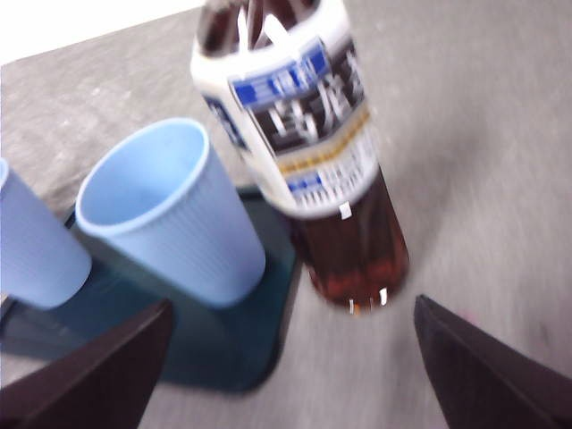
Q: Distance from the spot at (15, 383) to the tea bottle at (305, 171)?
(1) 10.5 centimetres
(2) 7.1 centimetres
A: (1) 10.5 centimetres
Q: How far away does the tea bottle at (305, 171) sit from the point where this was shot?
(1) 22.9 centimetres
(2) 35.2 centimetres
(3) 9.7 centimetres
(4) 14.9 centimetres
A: (4) 14.9 centimetres
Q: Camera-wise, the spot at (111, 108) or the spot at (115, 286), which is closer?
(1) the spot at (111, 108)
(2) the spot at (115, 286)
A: (2) the spot at (115, 286)
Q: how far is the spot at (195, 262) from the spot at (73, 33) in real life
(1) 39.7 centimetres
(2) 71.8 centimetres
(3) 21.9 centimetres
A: (2) 71.8 centimetres
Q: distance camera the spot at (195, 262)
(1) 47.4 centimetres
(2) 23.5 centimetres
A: (2) 23.5 centimetres
